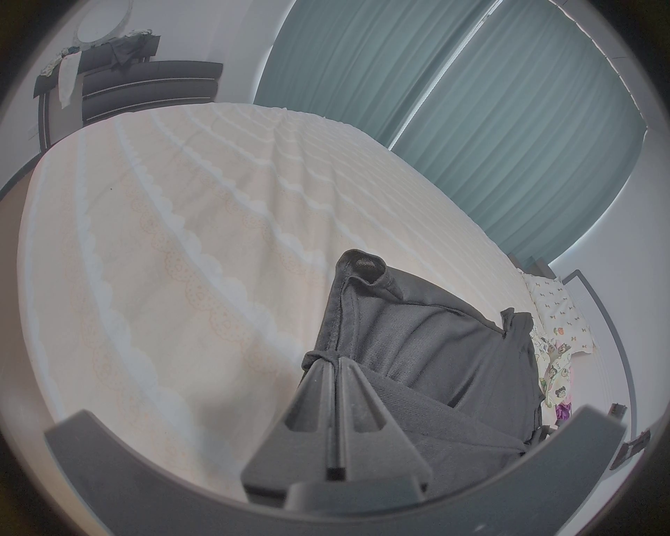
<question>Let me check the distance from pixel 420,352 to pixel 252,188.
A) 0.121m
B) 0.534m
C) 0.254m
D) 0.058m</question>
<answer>C) 0.254m</answer>
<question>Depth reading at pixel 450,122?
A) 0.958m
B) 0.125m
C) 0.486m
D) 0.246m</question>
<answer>A) 0.958m</answer>
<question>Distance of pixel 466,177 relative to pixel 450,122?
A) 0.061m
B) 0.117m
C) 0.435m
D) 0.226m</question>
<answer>C) 0.435m</answer>
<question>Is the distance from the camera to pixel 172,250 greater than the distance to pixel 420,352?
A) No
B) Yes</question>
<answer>A) No</answer>
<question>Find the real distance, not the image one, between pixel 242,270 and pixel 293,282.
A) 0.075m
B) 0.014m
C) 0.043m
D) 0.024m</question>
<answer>C) 0.043m</answer>
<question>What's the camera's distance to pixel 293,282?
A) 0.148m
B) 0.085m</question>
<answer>A) 0.148m</answer>
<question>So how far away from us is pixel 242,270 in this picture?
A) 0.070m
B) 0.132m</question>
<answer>B) 0.132m</answer>
